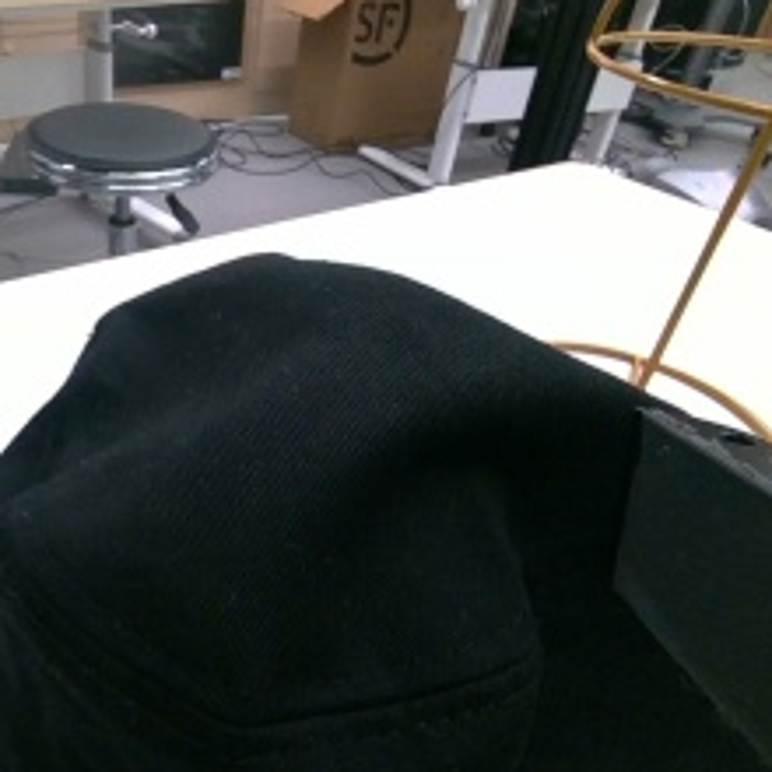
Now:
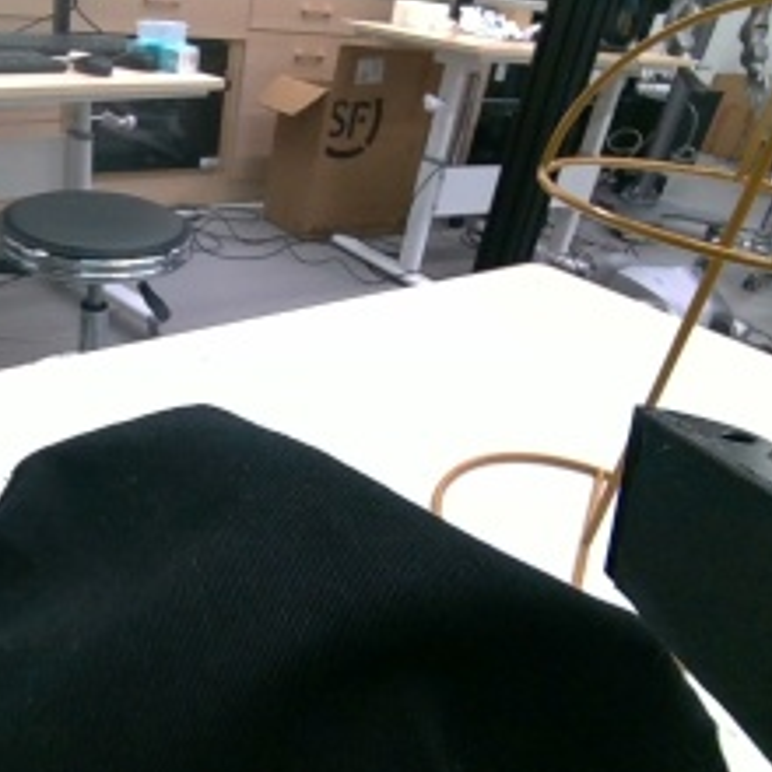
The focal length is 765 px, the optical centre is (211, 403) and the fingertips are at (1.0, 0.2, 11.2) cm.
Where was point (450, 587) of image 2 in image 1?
[522, 379]
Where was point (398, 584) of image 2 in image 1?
[475, 374]
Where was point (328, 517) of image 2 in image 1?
[408, 323]
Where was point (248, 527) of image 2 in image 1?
[336, 337]
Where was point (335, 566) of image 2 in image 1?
[417, 362]
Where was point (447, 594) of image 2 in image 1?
[519, 385]
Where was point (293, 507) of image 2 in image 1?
[374, 317]
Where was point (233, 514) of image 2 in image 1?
[320, 328]
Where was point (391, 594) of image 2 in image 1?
[469, 383]
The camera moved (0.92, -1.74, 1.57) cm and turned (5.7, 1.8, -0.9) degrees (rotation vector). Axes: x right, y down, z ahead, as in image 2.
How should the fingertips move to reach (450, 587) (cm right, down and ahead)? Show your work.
Same point in image 1: (522, 379)
Lens distortion: small
Corrected for the turn = (522, 379) rotated by (-5.7, -1.8, 0.9) degrees = (495, 460)
Parallax in y = 460 - 587 = -127 px
Pixels from centre = 460 - 403 = 57 px
Depth = (focal length * move down - pixels from centre * move ahead) / parallax = (765 * (-1.74) - 57 * 1.57) / (-127) = (-1331.1 - 89.49) / (-127) = -1420.59 / (-127) = 11.2 cm
Right of the camera = (x - centre x) * depth / focal length = (450 - 211) * 11.2 / 765 = 3.5 cm
Down from the camera = (y - centre y) * depth / focal length = (587 - 403) * 11.2 / 765 = 2.7 cm
Offset = (right, down, depth) - fingertips = (3.5, 2.7, 11.2) - (1.0, 0.2, 11.2) = (2.5, 2.5, 0.0) cm
Between the fingers? no
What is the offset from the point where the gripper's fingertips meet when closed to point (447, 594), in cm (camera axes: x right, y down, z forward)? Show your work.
Same point in image 1: (519, 385)
Lens distortion: small
Corrected for the turn = (519, 385) rotated by (-5.7, -1.8, 0.9) degrees = (492, 466)
Parallax in y = 466 - 594 = -128 px
Pixels from centre = 466 - 403 = 63 px
Depth = (focal length * move down - pixels from centre * move ahead) / parallax = (765 * (-1.74) - 63 * 1.57) / (-128) = (-1331.1 - 98.91) / (-128) = -1430.01 / (-128) = 11.2 cm
Right of the camera = (x - centre x) * depth / focal length = (447 - 211) * 11.2 / 765 = 3.5 cm
Down from the camera = (y - centre y) * depth / focal length = (594 - 403) * 11.2 / 765 = 2.8 cm
Offset = (right, down, depth) - fingertips = (3.5, 2.8, 11.2) - (1.0, 0.2, 11.2) = (2.5, 2.6, 0.0) cm
Between the fingers? no
